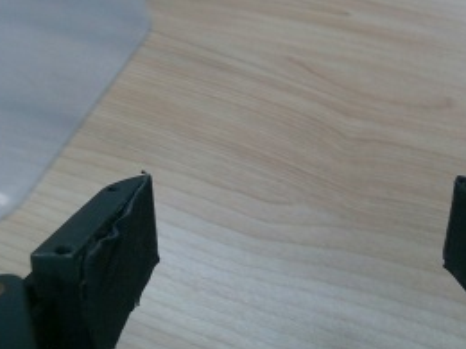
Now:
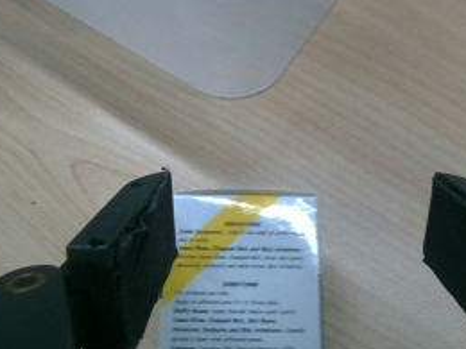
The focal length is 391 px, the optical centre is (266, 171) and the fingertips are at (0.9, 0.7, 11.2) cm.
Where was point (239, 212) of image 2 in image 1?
out of view
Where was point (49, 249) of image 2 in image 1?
out of view
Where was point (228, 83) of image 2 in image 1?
out of view
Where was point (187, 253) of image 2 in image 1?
out of view
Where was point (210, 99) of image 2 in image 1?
out of view
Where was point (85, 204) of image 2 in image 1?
out of view
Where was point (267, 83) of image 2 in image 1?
[13, 205]
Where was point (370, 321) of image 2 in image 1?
out of view
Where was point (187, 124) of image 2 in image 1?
out of view
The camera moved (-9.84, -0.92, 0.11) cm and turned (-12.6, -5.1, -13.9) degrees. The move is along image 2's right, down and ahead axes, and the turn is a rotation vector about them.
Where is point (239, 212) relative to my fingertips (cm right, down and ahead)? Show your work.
In image 1: out of view, so can't triangulate
Estimated depth: about 12.2 cm
Right of the camera = (x - centre x) * depth / focal length = (239 - 266) * 12.2 / 391 = -0.8 cm
Down from the camera = (y - centre y) * depth / focal length = (212 - 171) * 12.2 / 391 = 1.3 cm
From the fingertips = (right, down, depth) - fingertips = (-0.8, 1.3, 12.2) - (0.9, 0.7, 11.2) = (-1.7, 0.6, 1.0) cm
Between the fingers? maybe
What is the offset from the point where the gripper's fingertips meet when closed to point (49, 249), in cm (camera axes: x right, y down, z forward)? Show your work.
In image 1: out of view, so can't triangulate
Estimated depth: about 15.7 cm
Right of the camera = (x - centre x) * depth / focal length = (49 - 266) * 15.7 / 391 = -8.7 cm
Down from the camera = (y - centre y) * depth / focal length = (249 - 171) * 15.7 / 391 = 3.1 cm
From the fingertips = (right, down, depth) - fingertips = (-8.7, 3.1, 15.7) - (0.9, 0.7, 11.2) = (-9.6, 2.4, 4.5) cm
Between the fingers? no
